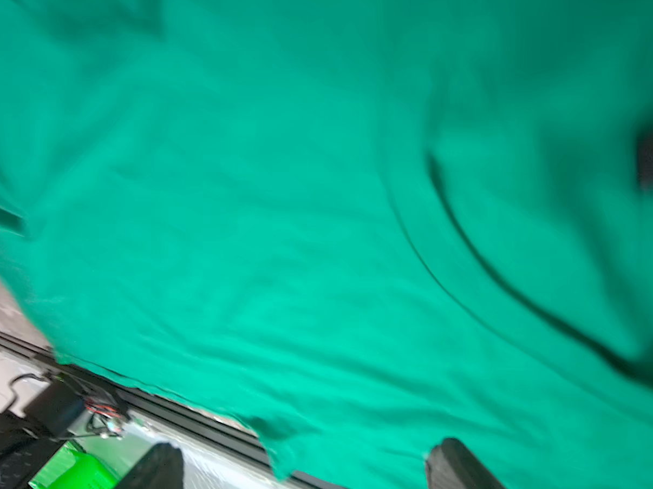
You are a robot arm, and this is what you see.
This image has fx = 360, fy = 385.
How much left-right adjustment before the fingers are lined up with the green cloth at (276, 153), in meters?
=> 0.014 left
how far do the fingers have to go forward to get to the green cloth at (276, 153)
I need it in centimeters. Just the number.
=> 9.5
